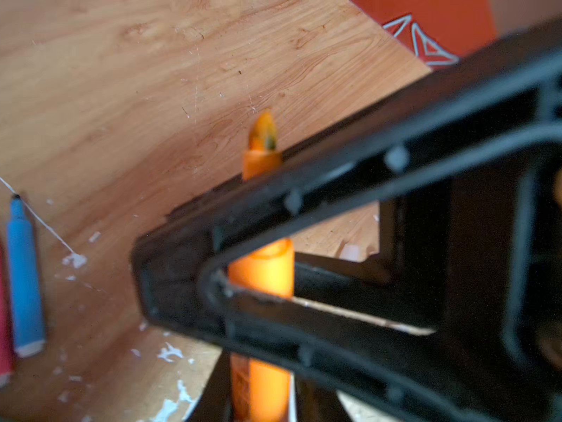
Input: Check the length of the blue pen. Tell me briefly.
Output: It's about 121mm long.
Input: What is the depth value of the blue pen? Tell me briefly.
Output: Close to 177mm.
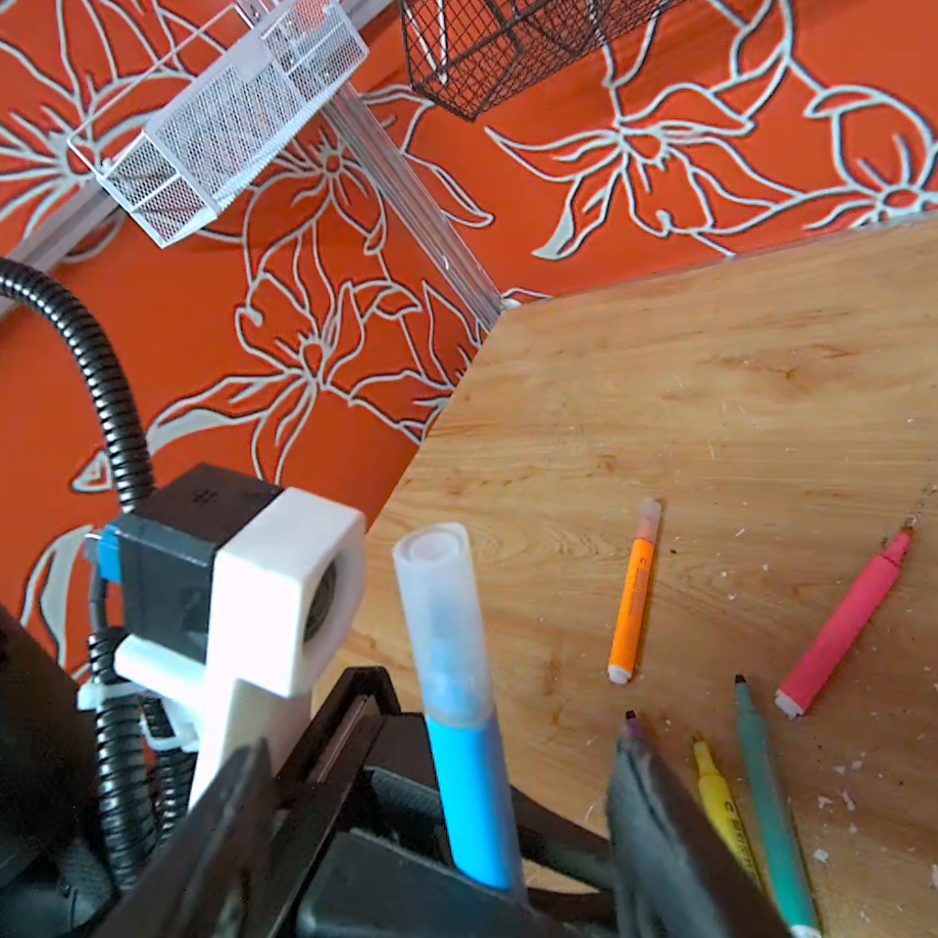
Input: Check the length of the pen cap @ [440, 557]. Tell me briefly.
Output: It's about 38mm long.
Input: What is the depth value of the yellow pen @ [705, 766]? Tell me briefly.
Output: Close to 373mm.
